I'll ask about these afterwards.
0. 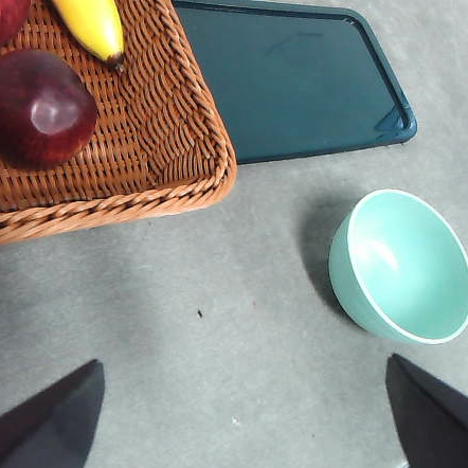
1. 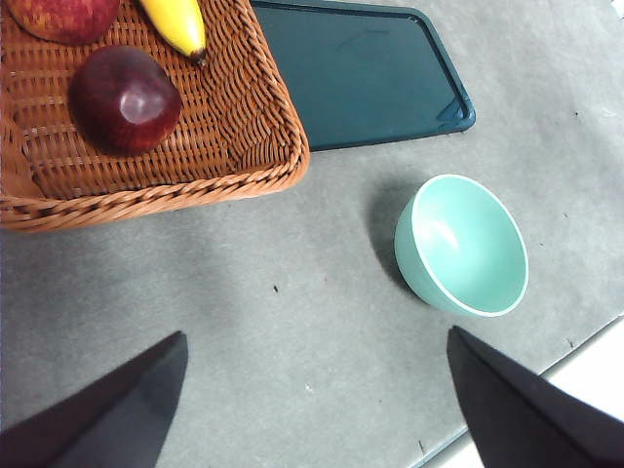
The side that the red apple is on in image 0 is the left.
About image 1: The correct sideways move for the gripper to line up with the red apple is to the left.
